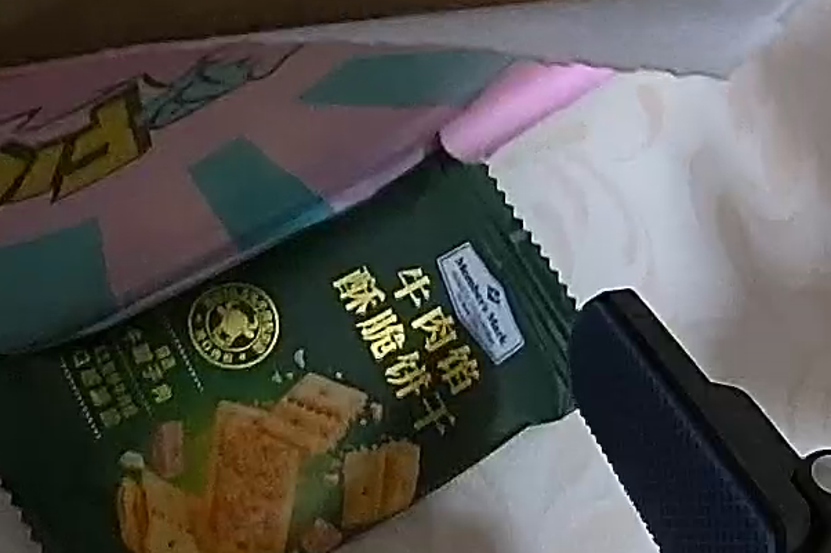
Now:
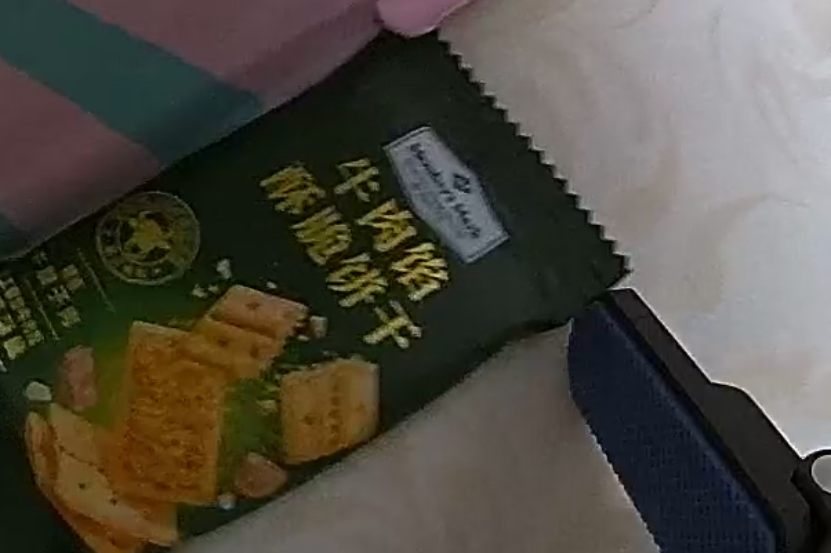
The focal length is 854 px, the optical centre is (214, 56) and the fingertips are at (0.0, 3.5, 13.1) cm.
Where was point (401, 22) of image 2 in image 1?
[458, 150]
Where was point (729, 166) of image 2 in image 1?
[695, 288]
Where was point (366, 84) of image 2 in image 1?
[422, 201]
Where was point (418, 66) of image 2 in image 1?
[465, 187]
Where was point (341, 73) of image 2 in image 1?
[400, 187]
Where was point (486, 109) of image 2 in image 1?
[517, 231]
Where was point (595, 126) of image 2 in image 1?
[595, 246]
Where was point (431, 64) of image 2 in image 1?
[474, 186]
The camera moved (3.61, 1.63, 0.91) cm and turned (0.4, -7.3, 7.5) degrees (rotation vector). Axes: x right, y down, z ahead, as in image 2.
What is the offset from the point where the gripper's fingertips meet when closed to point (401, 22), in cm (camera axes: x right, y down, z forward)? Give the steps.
Match in image 1: (458, 150)
Lens distortion: small
Corrected for the turn = (458, 150) rotated by (-0.4, 7.3, -7.5) degrees = (592, 119)
Disparity in x = 592 − 401 = 191 px
Pixels from centre = 592 − 214 = 378 px
Depth = (focal length × move right − pixels from centre × move ahead) ÷ disparity = (854 × 3.61 − 378 × 0.91) ÷ 191 = (3082.94 − 343.98) ÷ 191 = 2738.96 ÷ 191 = 14.3 cm
Right of the camera = (x − centre x) × depth ÷ focal length = (401 − 214) × 14.3 ÷ 854 = 3.1 cm
Down from the camera = (y − centre y) × depth ÷ focal length = (22 − 56) × 14.3 ÷ 854 = -0.6 cm
From the fingertips = (right, down, depth) − fingertips = (3.1, -0.6, 14.3) − (0.0, 3.5, 13.1) = (3.1, -4.1, 1.2) cm
Between the fingers? no
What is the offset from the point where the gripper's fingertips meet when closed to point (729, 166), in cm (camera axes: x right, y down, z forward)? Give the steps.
Match in image 1: (695, 288)
Lens distortion: too large to triangulate
Depth by eye ≈ 13.6 cm
Right of the camera ≈ 9.5 cm
Down from the camera ≈ 2.0 cm
From the fingertips = (right, down, depth) − fingertips = (9.5, 2.0, 13.6) − (0.0, 3.5, 13.1) = (9.5, -1.5, 0.5) cm
Between the fingers? no
